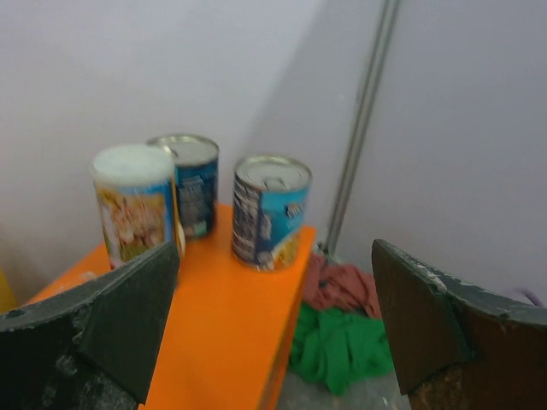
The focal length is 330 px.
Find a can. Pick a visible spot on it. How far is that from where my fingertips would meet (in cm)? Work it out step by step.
Where the fingertips would meet: pixel (273, 247), depth ≈ 14.9 cm
Can: pixel (270, 183), depth ≈ 34.5 cm
Ahead = object depth - fingertip depth = 34.5 - 14.9 = 19.6 cm
Right of the fingertips ≈ -0.6 cm
Down from the fingertips ≈ -4.1 cm
Total distance = √(ahead² + right² + down²) = √(19.6² + (-0.6)² + (-4.1)²) = 20.0 cm
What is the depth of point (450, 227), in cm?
69.4
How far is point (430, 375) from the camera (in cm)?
9.1
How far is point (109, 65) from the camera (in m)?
0.445
